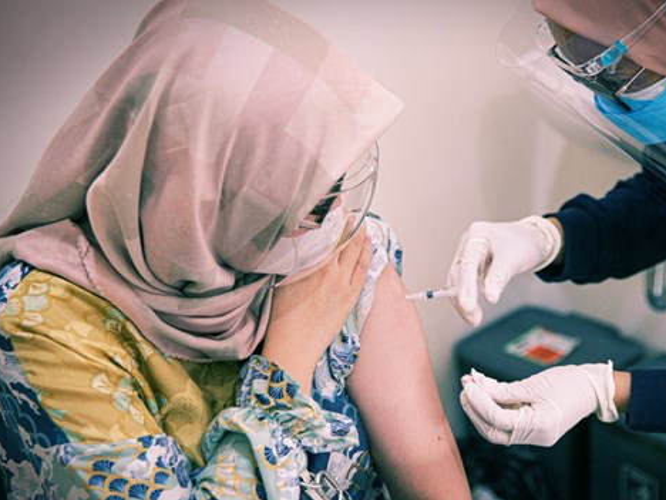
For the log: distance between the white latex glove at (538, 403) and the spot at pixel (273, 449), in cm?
32.6
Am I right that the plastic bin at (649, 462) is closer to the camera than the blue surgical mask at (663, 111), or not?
no
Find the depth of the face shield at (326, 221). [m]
1.053
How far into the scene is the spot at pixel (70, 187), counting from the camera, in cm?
98.2
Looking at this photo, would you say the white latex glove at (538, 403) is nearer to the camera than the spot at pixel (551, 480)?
yes
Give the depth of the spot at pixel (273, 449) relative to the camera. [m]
1.019
